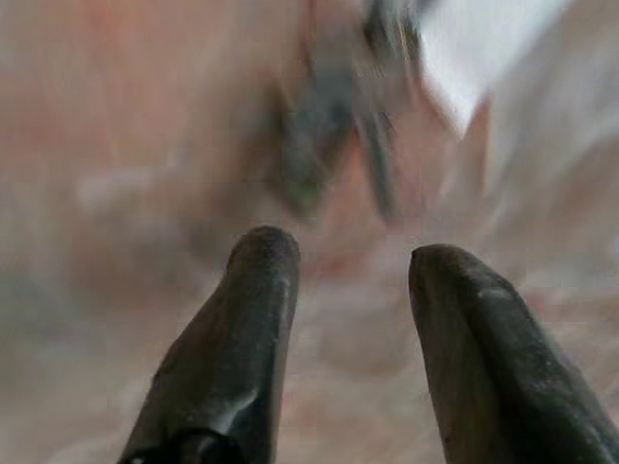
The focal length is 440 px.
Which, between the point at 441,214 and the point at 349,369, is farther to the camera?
the point at 349,369

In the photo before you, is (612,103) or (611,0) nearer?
(611,0)

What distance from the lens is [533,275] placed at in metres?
0.205

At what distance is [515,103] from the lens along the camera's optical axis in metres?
0.134

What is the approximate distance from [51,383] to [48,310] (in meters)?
0.040

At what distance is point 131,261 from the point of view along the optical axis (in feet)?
0.438

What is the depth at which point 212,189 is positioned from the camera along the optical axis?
0.124 metres

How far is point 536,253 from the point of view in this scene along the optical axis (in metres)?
0.194

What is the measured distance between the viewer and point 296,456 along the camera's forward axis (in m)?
0.274

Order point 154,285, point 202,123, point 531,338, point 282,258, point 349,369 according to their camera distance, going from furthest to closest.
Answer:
point 349,369 > point 154,285 > point 202,123 > point 282,258 > point 531,338

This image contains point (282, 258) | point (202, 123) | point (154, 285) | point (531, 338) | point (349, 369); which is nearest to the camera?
point (531, 338)

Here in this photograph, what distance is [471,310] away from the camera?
69mm

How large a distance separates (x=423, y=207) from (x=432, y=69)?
5.0 cm

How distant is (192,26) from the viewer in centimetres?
9.6

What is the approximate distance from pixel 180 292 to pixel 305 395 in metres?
0.104

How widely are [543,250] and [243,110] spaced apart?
151mm

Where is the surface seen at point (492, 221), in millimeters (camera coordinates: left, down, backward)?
(-71, -4, -169)

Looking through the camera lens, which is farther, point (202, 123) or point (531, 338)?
point (202, 123)

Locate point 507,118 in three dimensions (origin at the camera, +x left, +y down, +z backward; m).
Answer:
(-0.063, -0.036, -0.138)

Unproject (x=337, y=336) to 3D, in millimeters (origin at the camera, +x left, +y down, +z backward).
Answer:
(-12, 45, -190)

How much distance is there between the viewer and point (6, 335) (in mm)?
140

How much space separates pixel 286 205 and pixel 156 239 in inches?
1.57
